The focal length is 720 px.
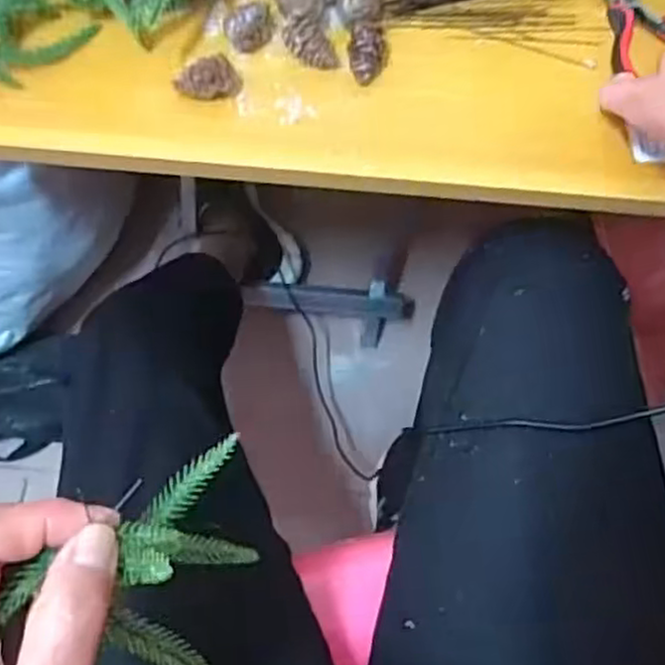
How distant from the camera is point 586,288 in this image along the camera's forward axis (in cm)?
47.3

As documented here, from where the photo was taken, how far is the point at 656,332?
887 millimetres

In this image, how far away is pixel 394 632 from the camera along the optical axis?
1.452ft

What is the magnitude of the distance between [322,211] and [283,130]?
0.555 m

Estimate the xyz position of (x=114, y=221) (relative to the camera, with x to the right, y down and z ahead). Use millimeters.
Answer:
(-251, -127, 814)

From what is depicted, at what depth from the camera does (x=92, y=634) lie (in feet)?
0.658

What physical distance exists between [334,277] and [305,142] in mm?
576

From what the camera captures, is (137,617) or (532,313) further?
(532,313)

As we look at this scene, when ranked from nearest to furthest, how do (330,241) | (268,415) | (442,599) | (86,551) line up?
(86,551) < (442,599) < (268,415) < (330,241)

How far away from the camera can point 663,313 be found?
877 millimetres

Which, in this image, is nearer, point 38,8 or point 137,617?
point 137,617

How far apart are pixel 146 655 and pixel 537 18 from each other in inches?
17.14

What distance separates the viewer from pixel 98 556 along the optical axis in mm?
213

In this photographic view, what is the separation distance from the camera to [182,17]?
17.89 inches

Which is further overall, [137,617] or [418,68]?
[418,68]

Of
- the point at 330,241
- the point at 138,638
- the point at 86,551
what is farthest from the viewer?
the point at 330,241

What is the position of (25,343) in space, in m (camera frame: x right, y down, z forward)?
(-0.358, 0.013, 0.817)

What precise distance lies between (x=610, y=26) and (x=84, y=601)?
0.459 metres

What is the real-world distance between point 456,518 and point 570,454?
0.253 feet

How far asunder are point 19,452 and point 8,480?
4.8cm

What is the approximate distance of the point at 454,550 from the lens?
17.00 inches

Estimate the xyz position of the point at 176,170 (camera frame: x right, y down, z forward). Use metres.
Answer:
(-0.096, -0.099, 0.434)

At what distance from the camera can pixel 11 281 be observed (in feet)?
2.419
